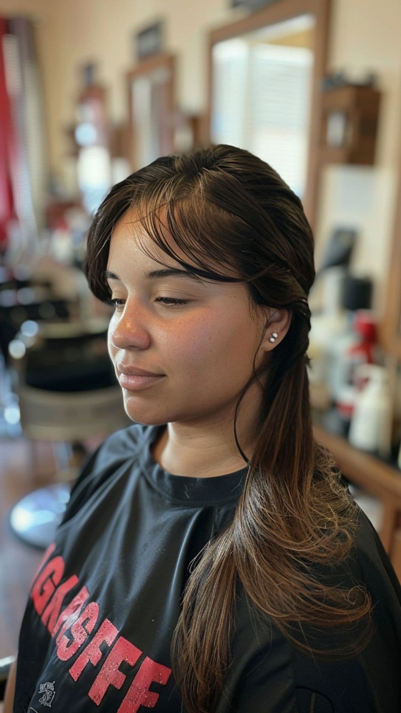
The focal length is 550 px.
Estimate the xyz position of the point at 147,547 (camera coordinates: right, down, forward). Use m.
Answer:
(-0.07, 0.27, 0.77)

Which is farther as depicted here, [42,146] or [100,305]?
[42,146]

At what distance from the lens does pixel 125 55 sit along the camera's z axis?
3.39 m

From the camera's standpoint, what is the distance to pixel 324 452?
824 millimetres

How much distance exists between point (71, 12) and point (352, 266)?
3.66m

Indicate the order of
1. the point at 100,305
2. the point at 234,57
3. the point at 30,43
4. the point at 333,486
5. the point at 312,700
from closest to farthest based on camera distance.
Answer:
the point at 312,700, the point at 333,486, the point at 234,57, the point at 100,305, the point at 30,43

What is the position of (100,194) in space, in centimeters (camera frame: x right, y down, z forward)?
(-71, -116, 394)

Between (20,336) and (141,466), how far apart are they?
1.55 metres

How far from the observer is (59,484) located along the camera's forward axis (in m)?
2.54

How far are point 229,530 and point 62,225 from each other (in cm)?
392

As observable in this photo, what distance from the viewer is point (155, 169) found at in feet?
2.31

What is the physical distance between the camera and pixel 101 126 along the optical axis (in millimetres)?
3648

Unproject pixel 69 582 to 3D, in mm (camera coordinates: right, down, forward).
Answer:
(-200, 345, 843)

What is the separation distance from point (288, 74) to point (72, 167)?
3032 millimetres

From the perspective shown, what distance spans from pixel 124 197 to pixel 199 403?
28cm

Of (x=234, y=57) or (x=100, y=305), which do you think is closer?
(x=234, y=57)

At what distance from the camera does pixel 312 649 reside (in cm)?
59

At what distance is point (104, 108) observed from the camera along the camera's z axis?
3.70 metres

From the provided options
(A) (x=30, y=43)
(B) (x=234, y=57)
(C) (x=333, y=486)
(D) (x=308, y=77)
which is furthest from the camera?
(A) (x=30, y=43)

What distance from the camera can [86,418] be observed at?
2.01 m

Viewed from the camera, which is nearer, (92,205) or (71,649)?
(71,649)

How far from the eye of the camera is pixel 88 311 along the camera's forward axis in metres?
3.65

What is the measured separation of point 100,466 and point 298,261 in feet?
1.72
